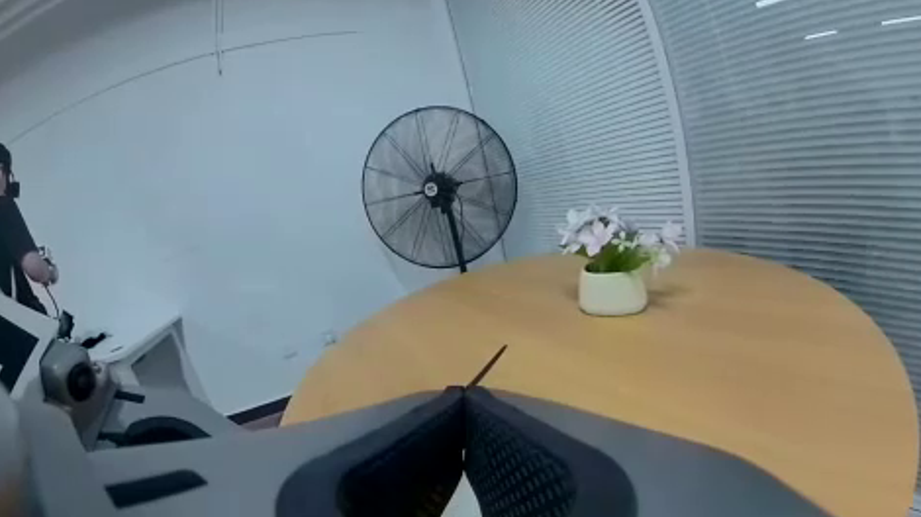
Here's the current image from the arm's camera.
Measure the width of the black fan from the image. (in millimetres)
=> Close to 761 millimeters.
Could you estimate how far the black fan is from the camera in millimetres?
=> Approximately 1418 millimeters.
